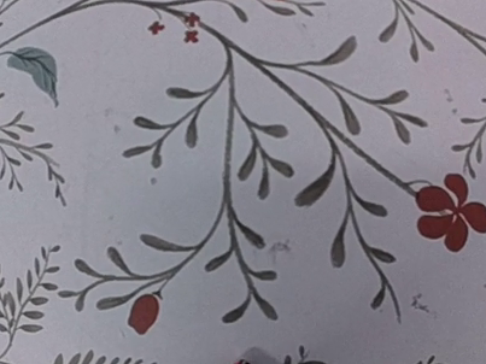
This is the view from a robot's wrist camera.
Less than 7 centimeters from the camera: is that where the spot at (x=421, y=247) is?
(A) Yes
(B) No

B

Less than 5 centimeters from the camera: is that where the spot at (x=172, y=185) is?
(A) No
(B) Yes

A

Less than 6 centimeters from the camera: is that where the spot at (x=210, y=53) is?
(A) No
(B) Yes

A

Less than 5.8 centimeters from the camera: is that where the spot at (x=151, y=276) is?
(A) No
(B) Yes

A

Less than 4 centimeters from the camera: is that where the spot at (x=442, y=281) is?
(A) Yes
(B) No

B

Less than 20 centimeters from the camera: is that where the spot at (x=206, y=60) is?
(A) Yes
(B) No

A

